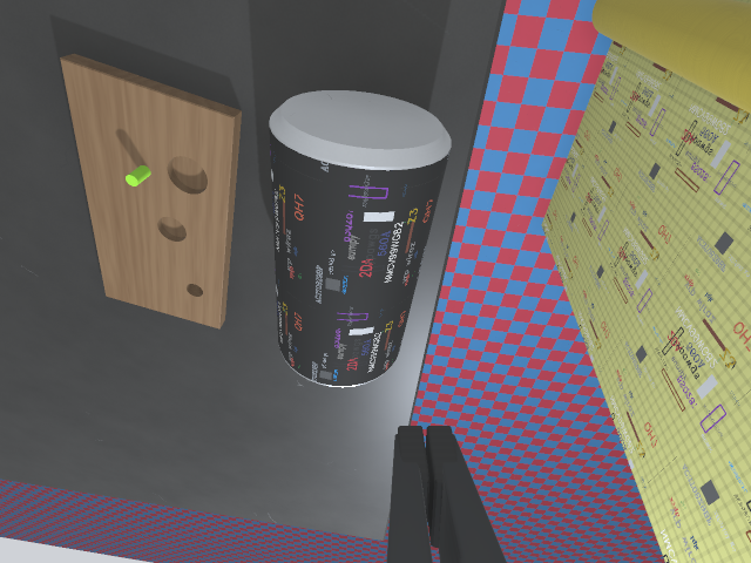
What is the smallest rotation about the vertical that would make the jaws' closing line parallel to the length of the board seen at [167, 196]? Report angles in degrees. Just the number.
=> 72
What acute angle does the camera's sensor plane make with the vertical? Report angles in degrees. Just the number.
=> 50
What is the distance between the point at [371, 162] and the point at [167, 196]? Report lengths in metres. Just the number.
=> 0.133
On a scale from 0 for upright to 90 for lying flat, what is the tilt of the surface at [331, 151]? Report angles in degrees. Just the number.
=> 44
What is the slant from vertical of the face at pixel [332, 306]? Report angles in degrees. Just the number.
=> 88
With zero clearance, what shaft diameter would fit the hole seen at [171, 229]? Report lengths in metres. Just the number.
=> 0.016
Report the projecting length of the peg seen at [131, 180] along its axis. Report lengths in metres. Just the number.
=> 0.011
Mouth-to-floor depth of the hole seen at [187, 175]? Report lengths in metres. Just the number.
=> 0.005
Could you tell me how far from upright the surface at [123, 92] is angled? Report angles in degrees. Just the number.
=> 90
